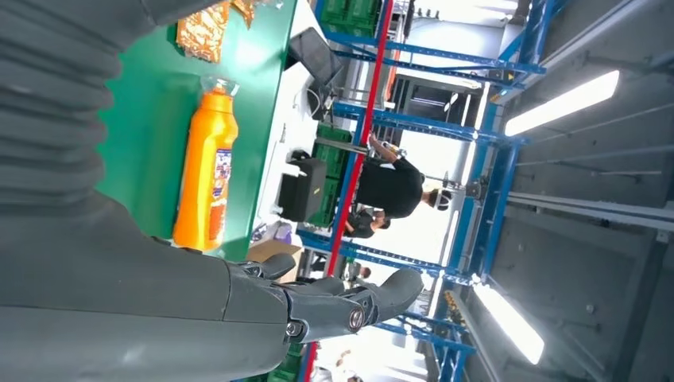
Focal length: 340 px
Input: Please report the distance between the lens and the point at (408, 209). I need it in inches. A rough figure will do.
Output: roughly 100 in
